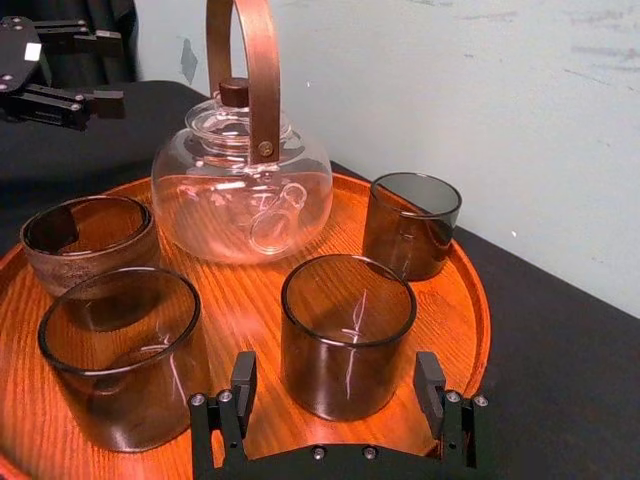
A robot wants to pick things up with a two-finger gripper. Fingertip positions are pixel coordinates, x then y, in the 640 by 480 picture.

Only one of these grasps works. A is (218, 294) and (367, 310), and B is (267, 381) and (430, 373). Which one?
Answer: B

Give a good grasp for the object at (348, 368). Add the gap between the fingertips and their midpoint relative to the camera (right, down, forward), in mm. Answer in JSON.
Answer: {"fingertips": [[263, 324], [426, 348]], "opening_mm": 87, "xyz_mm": [11, 48, 209]}

